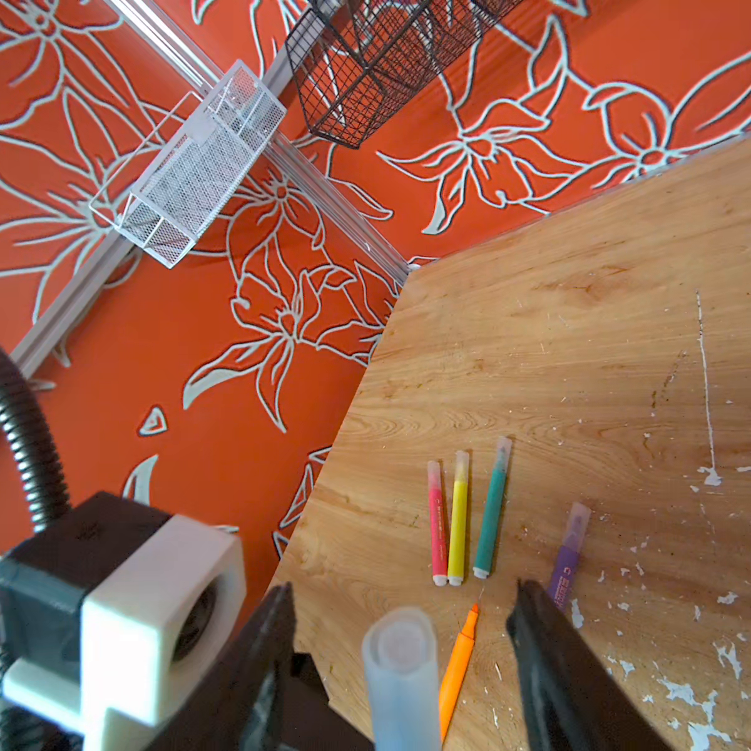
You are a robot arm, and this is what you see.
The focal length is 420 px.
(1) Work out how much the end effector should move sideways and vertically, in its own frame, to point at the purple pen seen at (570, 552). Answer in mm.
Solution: right by 138 mm, down by 196 mm
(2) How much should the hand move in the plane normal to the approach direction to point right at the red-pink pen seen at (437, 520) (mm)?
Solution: right by 39 mm, down by 266 mm
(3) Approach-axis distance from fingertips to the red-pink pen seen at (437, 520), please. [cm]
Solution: 28.0 cm
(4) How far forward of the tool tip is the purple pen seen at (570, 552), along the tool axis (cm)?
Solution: 17.8 cm
